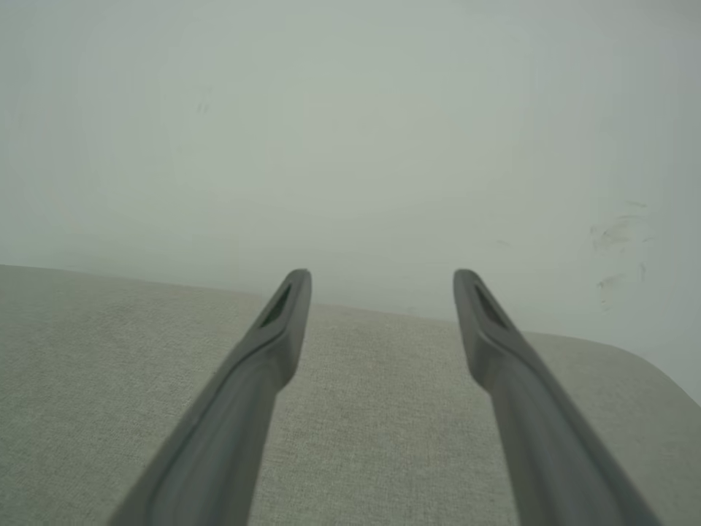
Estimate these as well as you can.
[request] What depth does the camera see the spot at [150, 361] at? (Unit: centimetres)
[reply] 36.8 centimeters
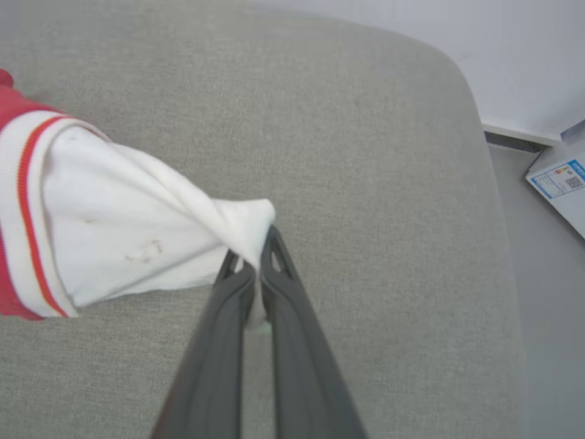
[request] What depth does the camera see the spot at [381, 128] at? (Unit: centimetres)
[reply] 31.8 centimeters
